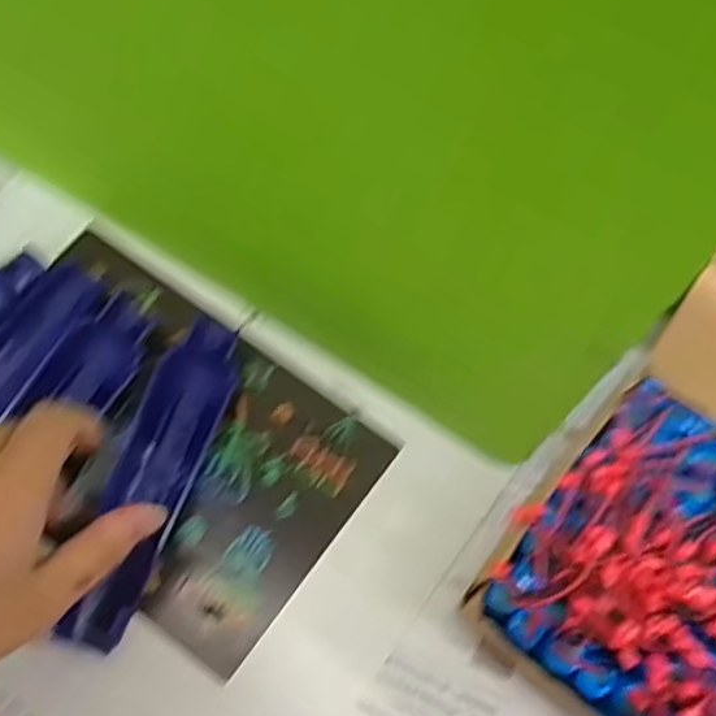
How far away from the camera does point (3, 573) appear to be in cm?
25.9

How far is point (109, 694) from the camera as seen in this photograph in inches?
12.88

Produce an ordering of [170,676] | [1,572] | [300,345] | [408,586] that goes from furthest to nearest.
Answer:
1. [300,345]
2. [408,586]
3. [170,676]
4. [1,572]

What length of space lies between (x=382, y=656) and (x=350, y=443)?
10.6cm

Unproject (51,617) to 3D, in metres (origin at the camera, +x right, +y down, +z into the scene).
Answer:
(-0.113, 0.096, 0.272)

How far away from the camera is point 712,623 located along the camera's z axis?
12.36 inches

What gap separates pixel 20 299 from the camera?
1.295ft

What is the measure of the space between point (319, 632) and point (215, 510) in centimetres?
7.8

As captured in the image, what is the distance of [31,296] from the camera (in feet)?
1.310

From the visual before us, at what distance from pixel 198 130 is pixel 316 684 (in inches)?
15.13

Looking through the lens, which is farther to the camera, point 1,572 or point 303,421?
point 303,421

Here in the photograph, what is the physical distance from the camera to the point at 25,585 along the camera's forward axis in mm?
264

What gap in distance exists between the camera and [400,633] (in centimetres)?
35.8

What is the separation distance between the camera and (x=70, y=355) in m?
0.382

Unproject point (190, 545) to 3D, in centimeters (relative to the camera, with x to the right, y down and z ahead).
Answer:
(-8.2, 9.1, 36.3)

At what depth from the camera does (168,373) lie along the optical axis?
0.379 m

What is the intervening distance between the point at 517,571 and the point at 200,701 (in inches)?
6.07

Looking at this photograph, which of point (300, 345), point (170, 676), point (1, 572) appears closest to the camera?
point (1, 572)

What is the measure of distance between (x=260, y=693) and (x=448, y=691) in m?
0.088

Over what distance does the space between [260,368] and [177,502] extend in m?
0.085

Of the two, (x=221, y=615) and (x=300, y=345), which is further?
(x=300, y=345)

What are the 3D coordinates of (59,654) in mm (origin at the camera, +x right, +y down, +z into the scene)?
(-134, 133, 329)
